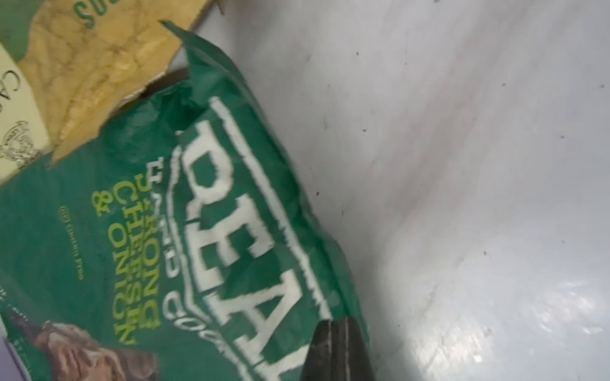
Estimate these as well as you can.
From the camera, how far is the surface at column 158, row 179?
14.8 cm.
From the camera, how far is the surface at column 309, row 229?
12.0 cm.
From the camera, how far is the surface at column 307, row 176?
13.3 cm.
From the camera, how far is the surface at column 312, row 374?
7.3 cm.
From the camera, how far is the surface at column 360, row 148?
12.0 cm.
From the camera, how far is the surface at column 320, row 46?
12.0 cm.
